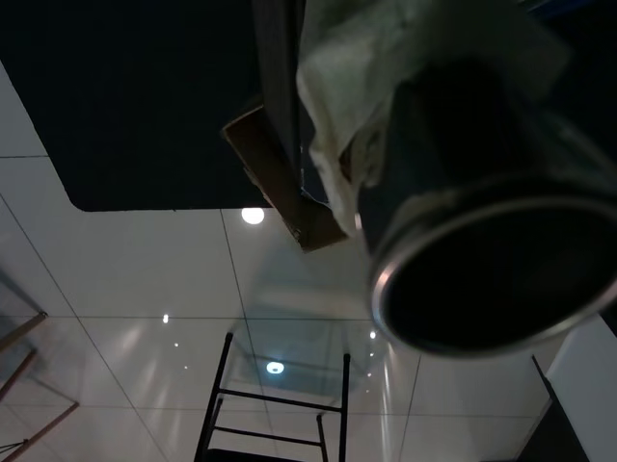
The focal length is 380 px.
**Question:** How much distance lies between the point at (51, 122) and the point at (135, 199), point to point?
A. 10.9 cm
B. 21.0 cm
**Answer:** B

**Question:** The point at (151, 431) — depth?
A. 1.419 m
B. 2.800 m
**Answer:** A

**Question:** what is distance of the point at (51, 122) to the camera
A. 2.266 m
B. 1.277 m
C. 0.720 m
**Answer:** C

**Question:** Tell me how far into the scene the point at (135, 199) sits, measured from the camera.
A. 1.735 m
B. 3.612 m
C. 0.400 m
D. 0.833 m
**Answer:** D

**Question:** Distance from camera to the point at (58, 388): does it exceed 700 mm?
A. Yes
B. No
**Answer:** A

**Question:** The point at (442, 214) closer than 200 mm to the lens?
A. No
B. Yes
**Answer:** B

